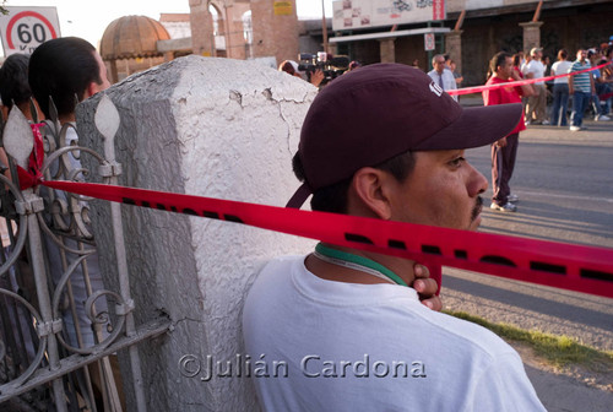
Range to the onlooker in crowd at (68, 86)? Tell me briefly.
It's 2.91 meters away.
